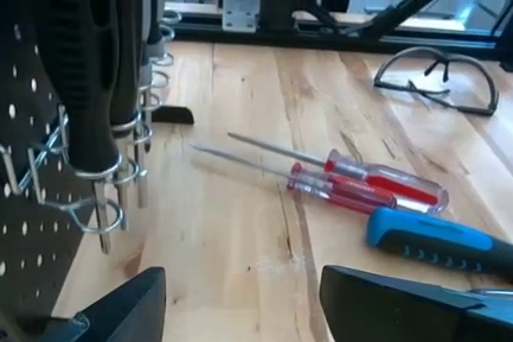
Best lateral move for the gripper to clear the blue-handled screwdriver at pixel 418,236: left.
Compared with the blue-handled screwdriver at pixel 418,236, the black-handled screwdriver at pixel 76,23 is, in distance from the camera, closer.
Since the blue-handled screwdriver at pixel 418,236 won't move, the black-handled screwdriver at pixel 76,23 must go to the right in the image to meet it.
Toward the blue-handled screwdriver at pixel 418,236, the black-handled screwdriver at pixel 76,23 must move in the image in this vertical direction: down.
